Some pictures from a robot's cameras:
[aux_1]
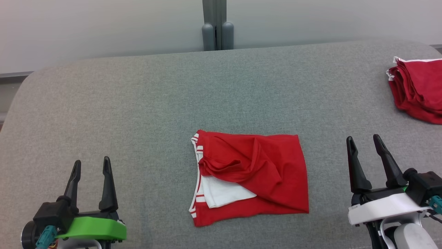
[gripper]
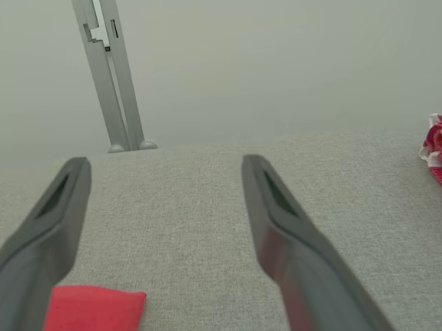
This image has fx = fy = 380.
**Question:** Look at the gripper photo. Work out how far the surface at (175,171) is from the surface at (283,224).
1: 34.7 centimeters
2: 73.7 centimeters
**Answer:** 1

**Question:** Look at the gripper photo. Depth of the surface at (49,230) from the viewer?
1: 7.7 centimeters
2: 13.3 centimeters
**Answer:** 1

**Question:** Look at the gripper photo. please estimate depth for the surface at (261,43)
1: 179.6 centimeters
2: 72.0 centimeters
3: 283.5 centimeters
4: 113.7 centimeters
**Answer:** 2

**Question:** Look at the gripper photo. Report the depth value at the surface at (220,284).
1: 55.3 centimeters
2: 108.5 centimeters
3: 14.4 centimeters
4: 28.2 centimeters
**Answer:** 4

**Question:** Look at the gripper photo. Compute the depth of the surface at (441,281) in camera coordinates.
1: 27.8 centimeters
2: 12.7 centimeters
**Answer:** 1

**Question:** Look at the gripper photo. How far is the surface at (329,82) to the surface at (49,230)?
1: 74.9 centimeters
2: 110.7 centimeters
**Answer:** 1

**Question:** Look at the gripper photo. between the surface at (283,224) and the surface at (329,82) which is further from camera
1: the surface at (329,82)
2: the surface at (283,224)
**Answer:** 1

